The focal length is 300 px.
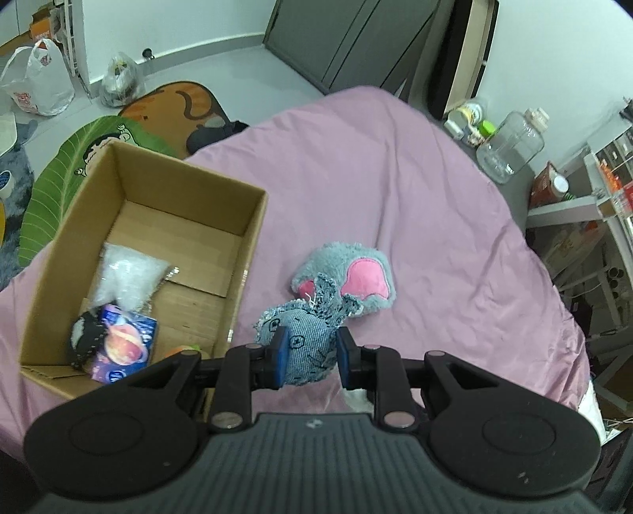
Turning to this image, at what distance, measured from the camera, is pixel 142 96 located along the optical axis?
841mm

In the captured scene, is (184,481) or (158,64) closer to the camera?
(184,481)

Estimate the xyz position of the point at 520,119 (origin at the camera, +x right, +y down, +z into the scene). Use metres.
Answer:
(0.473, -0.332, 0.492)

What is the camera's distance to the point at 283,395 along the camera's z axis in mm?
262

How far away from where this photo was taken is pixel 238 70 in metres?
1.071

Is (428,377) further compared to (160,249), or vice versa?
(160,249)

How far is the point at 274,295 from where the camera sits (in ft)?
0.970

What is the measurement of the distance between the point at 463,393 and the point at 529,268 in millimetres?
548

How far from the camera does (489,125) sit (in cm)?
65.8

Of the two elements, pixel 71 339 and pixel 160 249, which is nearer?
pixel 71 339

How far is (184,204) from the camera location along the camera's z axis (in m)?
0.258

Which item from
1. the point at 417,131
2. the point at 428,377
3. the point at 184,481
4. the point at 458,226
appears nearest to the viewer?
the point at 184,481

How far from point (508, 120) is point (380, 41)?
2.144 ft

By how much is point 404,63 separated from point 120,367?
1.183 m

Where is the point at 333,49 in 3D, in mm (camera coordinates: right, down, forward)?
(82, -923, 1019)

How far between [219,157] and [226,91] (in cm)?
91.0

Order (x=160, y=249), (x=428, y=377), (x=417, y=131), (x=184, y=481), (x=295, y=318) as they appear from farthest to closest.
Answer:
(x=417, y=131) > (x=160, y=249) > (x=295, y=318) > (x=428, y=377) > (x=184, y=481)

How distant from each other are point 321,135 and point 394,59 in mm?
816

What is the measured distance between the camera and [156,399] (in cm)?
6.2

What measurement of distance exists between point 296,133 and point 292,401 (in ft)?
1.112

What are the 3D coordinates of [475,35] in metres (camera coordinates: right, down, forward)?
(0.455, -0.646, 0.546)

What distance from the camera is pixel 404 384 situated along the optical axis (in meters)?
0.076

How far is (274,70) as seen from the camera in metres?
1.150
